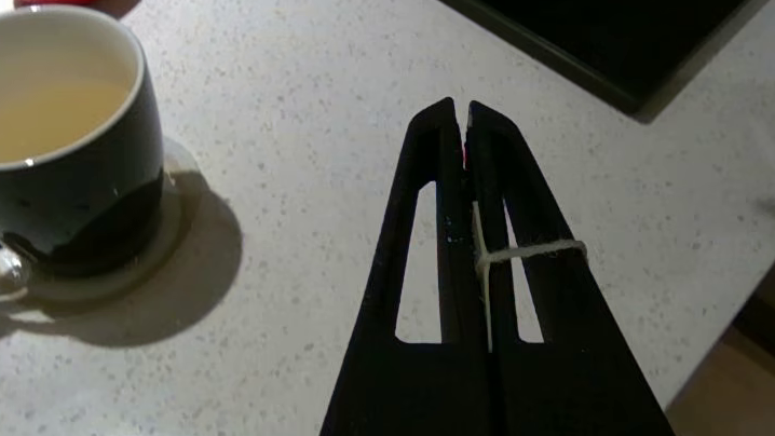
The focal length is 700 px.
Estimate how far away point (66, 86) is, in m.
0.317
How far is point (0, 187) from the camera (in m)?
0.257
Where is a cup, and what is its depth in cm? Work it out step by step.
Pixel: (24, 109)
Edges: (3, 245), (25, 7)
Apparent span = √((25 − 3)² + (245 − 7)²) = 239 px
True span ≈ 10.4 cm
Depth = focal length × true span ÷ apparent span = 700 × 10.4 ÷ 239 = 30.5 cm
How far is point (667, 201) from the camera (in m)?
0.385
